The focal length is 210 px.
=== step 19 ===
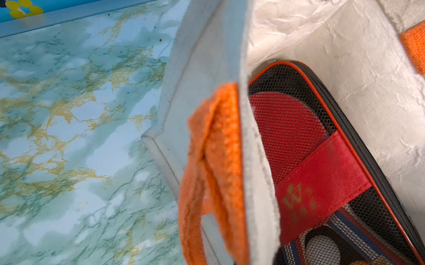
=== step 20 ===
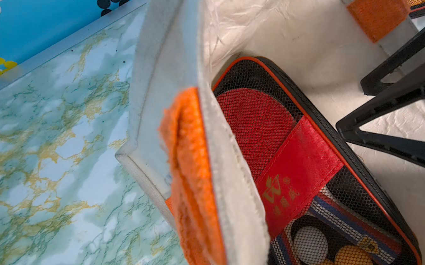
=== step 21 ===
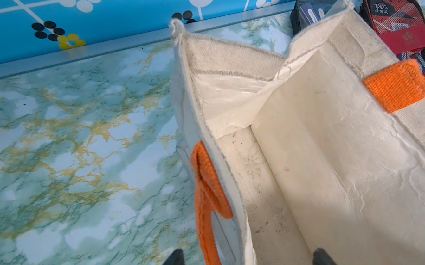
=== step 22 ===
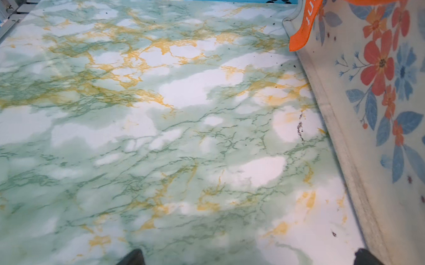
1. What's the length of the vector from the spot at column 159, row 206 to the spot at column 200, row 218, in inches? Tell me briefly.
Best guess: 1.2 inches.
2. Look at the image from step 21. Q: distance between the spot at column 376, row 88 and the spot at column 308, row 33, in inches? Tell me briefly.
Close to 2.9 inches.
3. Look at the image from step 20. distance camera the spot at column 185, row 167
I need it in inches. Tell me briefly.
Approximately 2.7 inches.
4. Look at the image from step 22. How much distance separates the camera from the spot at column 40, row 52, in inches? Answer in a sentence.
I'd estimate 10.7 inches.
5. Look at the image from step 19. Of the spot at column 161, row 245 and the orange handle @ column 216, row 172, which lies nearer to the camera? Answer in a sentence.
The nearer one is the orange handle @ column 216, row 172.
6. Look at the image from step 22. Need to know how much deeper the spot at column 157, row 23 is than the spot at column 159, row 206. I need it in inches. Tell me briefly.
About 6.1 inches.
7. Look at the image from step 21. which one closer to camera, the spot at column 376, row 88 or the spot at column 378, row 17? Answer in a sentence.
The spot at column 376, row 88 is nearer.
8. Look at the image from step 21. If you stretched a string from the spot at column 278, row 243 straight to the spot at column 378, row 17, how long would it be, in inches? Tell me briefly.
About 21.3 inches, straight-line.
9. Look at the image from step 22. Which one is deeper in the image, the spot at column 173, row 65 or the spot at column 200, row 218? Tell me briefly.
Probably the spot at column 173, row 65.
